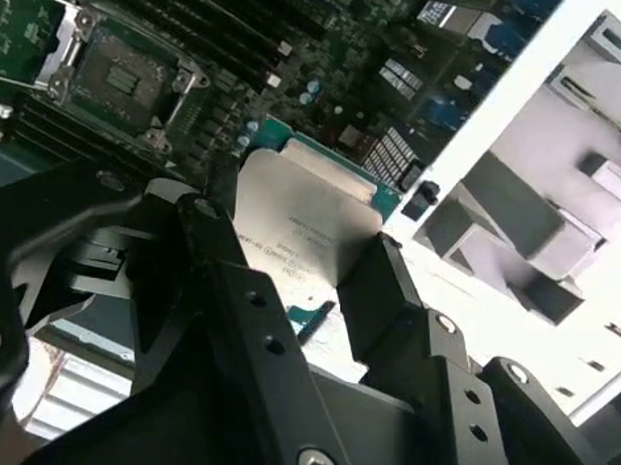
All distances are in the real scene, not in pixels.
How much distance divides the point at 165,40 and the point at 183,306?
296 millimetres

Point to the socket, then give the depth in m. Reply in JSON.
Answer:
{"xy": [123, 74], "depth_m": 0.347}

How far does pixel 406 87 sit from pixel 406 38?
4.0 cm

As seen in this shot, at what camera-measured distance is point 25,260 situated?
76 mm

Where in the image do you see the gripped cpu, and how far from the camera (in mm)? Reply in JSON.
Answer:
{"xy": [305, 228], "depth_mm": 144}

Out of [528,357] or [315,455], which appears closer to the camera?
[315,455]

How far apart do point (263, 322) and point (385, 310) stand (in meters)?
0.057

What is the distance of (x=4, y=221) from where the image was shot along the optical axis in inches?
3.04

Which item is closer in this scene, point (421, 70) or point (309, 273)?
point (309, 273)

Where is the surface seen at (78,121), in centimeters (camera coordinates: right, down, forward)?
(-16.5, -7.9, 36.0)

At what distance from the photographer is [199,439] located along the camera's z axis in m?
0.067

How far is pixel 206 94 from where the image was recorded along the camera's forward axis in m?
0.362

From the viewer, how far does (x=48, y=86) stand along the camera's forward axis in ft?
1.122

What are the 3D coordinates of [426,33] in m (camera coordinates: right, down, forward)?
(0.066, -0.114, 0.308)

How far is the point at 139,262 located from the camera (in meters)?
0.105

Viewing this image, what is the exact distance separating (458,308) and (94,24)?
37.6cm

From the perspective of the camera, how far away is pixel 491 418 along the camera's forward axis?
0.299ft

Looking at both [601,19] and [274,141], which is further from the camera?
[601,19]

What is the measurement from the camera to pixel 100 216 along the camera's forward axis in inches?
3.66
